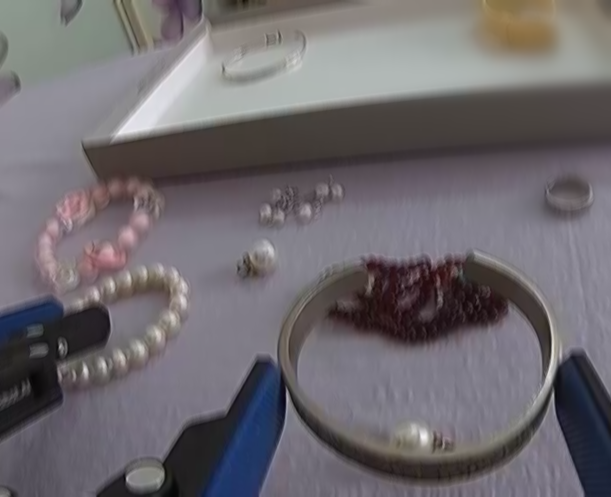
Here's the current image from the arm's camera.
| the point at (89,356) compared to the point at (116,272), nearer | The point at (89,356). |
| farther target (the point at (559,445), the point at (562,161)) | The point at (562,161). |
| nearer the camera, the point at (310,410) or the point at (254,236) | The point at (310,410). |
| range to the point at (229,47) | 17.9 inches. |
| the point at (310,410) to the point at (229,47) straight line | 16.1 inches. |
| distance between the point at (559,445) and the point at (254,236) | 6.5 inches. |
